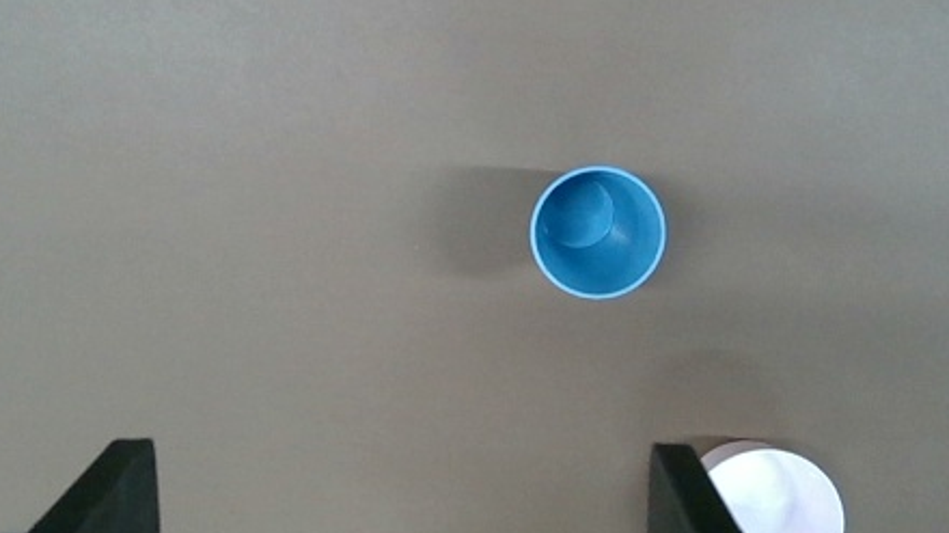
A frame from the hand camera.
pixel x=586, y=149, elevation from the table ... 0 mm.
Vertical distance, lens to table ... 622 mm.
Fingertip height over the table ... 464 mm.
